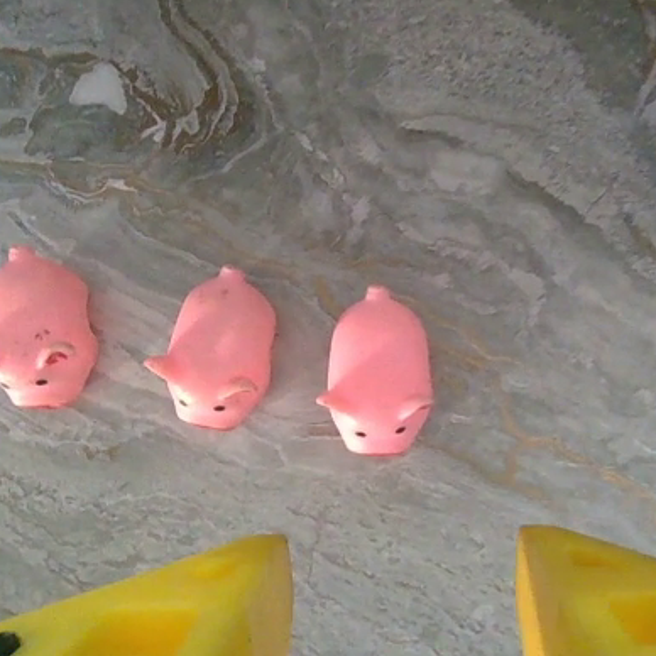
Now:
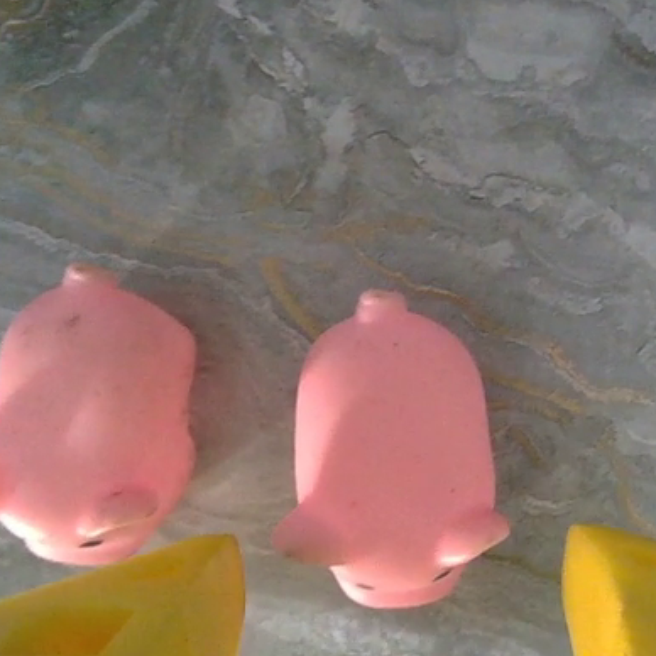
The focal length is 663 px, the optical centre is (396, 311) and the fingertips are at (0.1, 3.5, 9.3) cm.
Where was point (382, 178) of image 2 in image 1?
[382, 237]
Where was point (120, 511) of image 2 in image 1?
[240, 386]
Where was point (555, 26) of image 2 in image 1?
[476, 165]
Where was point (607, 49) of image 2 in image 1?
[503, 178]
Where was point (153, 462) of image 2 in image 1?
[255, 367]
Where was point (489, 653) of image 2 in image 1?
[426, 502]
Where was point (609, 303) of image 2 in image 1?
[500, 309]
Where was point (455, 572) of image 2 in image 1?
[409, 432]
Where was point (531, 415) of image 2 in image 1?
[455, 368]
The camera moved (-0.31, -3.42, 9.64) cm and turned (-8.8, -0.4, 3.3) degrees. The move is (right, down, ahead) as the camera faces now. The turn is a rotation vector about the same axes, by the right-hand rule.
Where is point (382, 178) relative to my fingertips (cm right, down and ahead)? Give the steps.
Same point in image 1: (382, 237)
Lens distortion: small
With the camera's turn undone = (382, 237) rotated by (8.8, 0.4, -3.3) degrees = (379, 132)
Shift in y = 132 - 178 = -46 px
Pixels from centre = 132 - 311 = -179 px
Depth = (focal length * move down - pixels from centre * move ahead) / shift = (663 * (-3.42) - (-179) * 9.64) / (-46) = (-2267.46 - (-1725.56)) / (-46) = -541.9 / (-46) = 11.8 cm
Right of the camera = (x - centre x) * depth / focal length = (382 - 396) * 11.8 / 663 = -0.2 cm
Down from the camera = (y - centre y) * depth / focal length = (178 - 311) * 11.8 / 663 = -2.4 cm
Offset = (right, down, depth) - fingertips = (-0.2, -2.4, 11.8) - (0.1, 3.5, 9.3) = (-0.3, -5.9, 2.5) cm
Is that point where the fingertips would close? no
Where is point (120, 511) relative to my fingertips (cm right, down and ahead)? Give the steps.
Same point in image 1: (240, 386)
Lens distortion: small
With the camera's turn undone = (240, 386) rotated by (8.8, 0.4, -3.3) degrees = (247, 292)
Shift in y = 292 - 511 = -219 px
Pixels from centre = 292 - 311 = -19 px
Depth = (focal length * move down - pixels from centre * move ahead) / shift = (663 * (-3.42) - (-19) * 9.64) / (-219) = (-2267.46 - (-183.16)) / (-219) = -2084.3 / (-219) = 9.5 cm
Right of the camera = (x - centre x) * depth / focal length = (120 - 396) * 9.5 / 663 = -4.0 cm
Down from the camera = (y - centre y) * depth / focal length = (511 - 311) * 9.5 / 663 = 2.9 cm
Offset = (right, down, depth) - fingertips = (-4.0, 2.9, 9.5) - (0.1, 3.5, 9.3) = (-4.1, -0.6, 0.2) cm
Is that point where the fingertips would close? maybe
